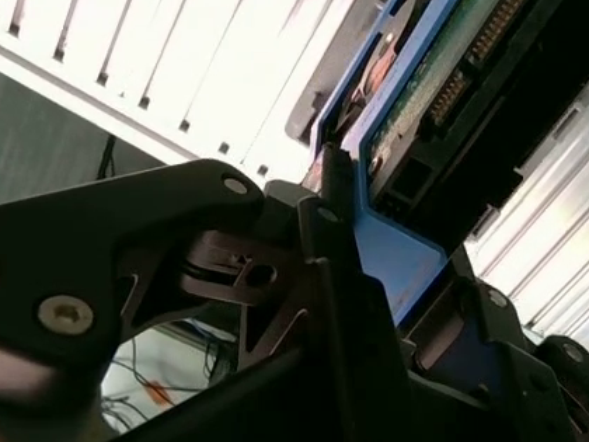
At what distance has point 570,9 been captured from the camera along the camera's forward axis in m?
0.104

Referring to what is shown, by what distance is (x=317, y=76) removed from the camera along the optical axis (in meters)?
0.472

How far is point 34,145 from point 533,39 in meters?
1.574

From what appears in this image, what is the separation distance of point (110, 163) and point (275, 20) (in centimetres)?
97.5

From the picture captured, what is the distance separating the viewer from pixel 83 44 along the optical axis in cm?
49.4

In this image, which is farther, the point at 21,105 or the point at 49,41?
the point at 21,105

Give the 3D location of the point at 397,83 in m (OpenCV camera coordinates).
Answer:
(0.027, -0.036, 0.145)

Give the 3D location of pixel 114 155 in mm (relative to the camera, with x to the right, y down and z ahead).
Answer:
(-455, -166, 1464)

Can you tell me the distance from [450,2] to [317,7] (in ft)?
1.117

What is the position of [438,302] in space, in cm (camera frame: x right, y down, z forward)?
(3.4, 1.9, 13.0)

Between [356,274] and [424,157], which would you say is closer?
[356,274]

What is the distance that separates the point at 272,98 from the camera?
1.610 feet

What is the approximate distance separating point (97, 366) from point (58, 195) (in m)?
0.032

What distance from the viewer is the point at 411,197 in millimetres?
127

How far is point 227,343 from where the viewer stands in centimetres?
139.5

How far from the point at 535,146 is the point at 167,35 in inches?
16.49

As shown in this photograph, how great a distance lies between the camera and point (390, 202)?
5.07 inches

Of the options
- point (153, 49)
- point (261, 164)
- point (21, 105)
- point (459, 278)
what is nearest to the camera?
point (459, 278)

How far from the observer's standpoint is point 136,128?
1.717ft

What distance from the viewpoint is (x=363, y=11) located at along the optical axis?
44.5 cm

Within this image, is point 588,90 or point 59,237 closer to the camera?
point 59,237

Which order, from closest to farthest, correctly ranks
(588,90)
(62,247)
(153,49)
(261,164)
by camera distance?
(62,247) → (588,90) → (153,49) → (261,164)
